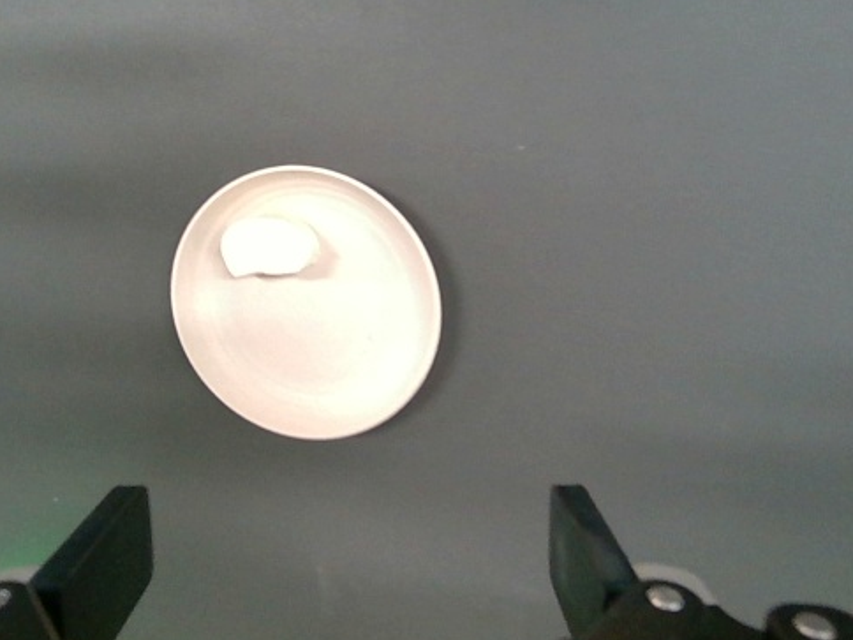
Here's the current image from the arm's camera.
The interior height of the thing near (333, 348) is 1.7 cm.
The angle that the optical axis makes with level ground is 73°.
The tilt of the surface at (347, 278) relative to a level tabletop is 1°.
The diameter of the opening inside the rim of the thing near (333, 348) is 18.5 cm.
